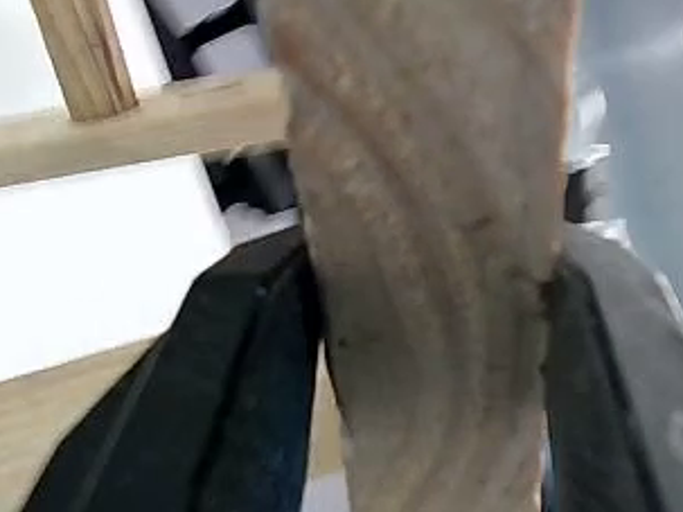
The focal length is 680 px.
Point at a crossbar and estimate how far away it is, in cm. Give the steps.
Location: (84, 30)
Endpoints: (46, 40), (110, 19)
Span in pixels = √((110 - 46)² + (40 - 19)²) = 67 px
Physical span ≈ 2.2 cm
Depth = focal length · physical span / span in pixels = 680 · 2.2 / 67 = 22.3 cm
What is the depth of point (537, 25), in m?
0.069
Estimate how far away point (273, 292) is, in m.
0.073
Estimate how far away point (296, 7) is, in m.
0.069
